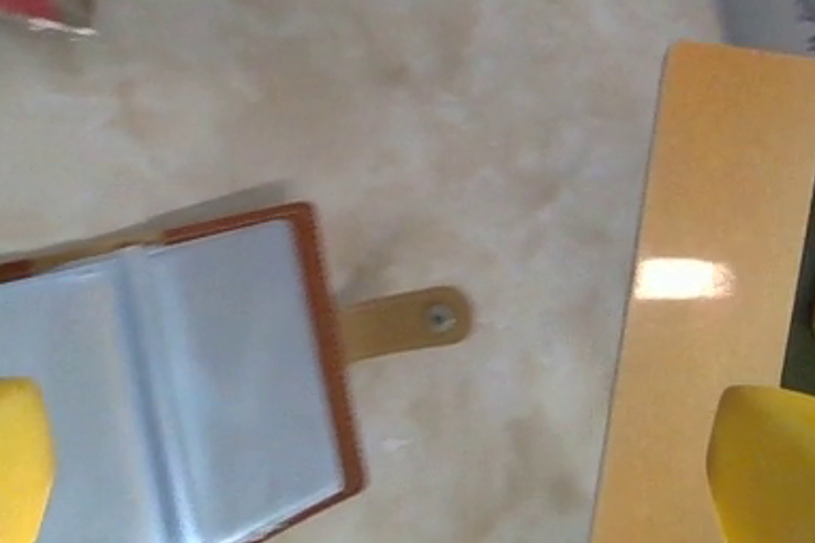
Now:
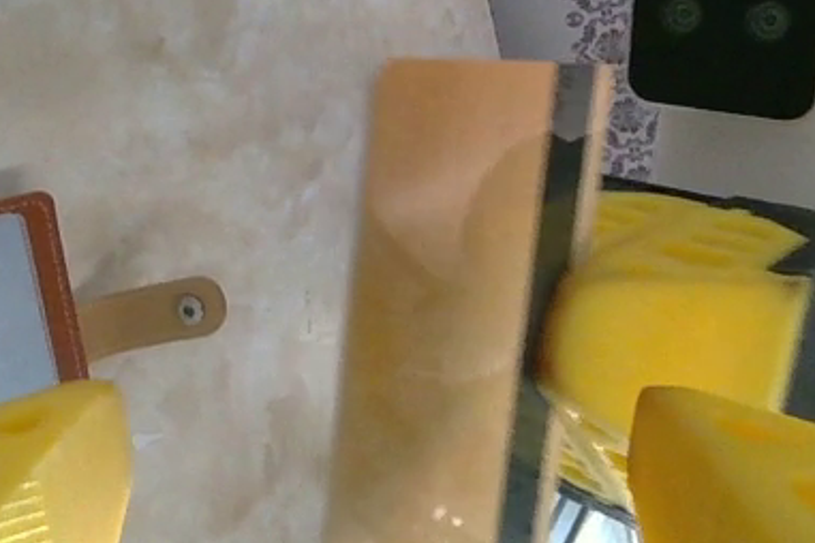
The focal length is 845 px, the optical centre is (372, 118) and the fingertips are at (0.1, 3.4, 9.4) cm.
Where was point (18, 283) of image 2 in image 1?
[286, 284]
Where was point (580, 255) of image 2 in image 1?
out of view
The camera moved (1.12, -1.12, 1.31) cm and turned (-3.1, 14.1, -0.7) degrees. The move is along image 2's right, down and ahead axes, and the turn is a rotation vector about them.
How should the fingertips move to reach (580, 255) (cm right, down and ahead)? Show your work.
In image 1: out of view, so can't triangulate
Depth: about 11.5 cm
Right of the camera = (x - centre x) * depth / focal length = (580 - 372) * 11.5 / 845 = 2.8 cm
Down from the camera = (y - centre y) * depth / focal length = (255 - 118) * 11.5 / 845 = 1.9 cm
Offset = (right, down, depth) - fingertips = (2.8, 1.9, 11.5) - (0.1, 3.4, 9.4) = (2.7, -1.5, 2.1) cm
Between the fingers? no
